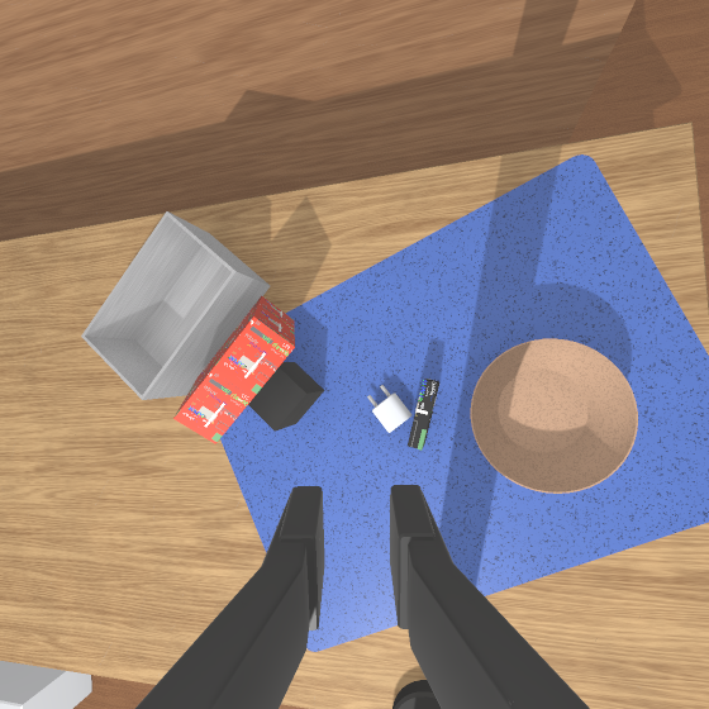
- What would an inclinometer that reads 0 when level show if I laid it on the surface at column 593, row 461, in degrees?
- 58 degrees
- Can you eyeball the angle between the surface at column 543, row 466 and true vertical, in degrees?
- 35 degrees
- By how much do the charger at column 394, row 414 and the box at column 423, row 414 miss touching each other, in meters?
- 0.005 metres
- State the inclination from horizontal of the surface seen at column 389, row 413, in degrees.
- 1 degree
